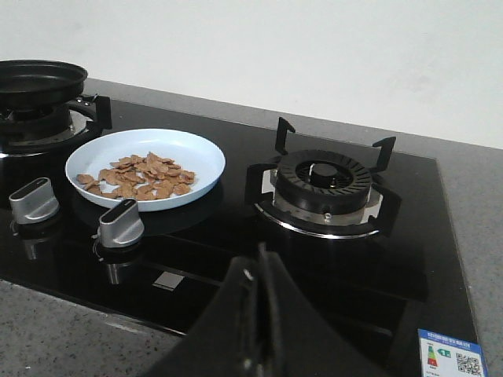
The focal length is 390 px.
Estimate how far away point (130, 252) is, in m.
0.356
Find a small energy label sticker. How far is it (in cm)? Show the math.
Location: (449, 353)
Edge pixels: (419, 352), (482, 352)
Apparent size = 482 − 419 = 63 px
True size ≈ 4.9 cm
Depth = focal length × true size / apparent size = 390 × 4.9 / 63 = 30.3 cm
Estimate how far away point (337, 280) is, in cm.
34.7
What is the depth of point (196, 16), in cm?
69.6
